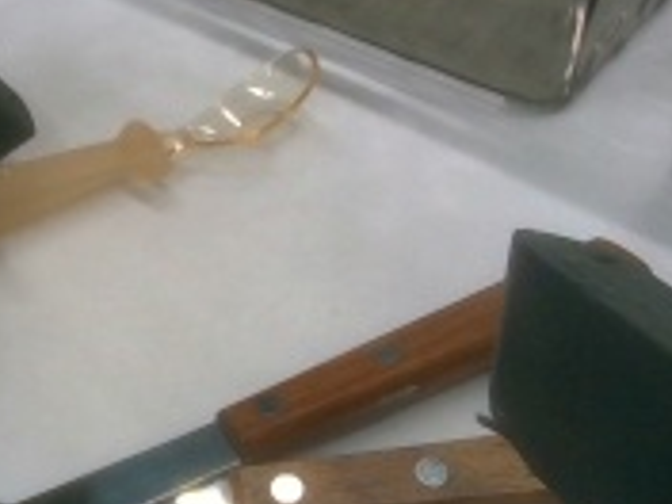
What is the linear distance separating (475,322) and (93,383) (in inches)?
3.36

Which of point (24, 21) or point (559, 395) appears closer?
point (559, 395)

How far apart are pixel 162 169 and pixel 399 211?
66mm

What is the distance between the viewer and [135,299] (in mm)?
204

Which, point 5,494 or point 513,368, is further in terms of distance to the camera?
point 5,494

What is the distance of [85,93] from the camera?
0.846 feet

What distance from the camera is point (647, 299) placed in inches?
3.48

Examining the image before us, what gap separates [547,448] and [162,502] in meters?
0.09

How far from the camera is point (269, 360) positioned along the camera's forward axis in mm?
193

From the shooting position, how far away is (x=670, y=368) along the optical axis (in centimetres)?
8.0

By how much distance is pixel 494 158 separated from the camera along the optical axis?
0.24 metres

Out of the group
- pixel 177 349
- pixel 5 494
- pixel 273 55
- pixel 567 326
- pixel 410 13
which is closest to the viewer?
pixel 567 326

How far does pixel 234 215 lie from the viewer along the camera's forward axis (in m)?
0.22

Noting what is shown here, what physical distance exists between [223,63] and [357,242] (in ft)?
0.29

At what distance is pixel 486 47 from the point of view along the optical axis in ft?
0.79

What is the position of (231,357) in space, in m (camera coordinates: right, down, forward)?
(-0.025, 0.024, 0.193)

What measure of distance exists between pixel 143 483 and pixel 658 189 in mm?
148

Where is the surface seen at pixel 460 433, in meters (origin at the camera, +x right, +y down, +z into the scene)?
(0.024, 0.037, 0.182)

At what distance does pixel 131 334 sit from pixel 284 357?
3.7 cm

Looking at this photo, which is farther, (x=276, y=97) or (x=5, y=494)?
(x=276, y=97)

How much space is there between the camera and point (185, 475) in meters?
0.16

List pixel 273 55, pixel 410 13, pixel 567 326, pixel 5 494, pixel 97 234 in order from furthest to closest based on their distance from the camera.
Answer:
pixel 273 55 > pixel 410 13 > pixel 97 234 > pixel 5 494 > pixel 567 326

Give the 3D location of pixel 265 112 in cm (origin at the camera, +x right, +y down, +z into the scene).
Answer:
(-2.2, -4.2, 25.0)
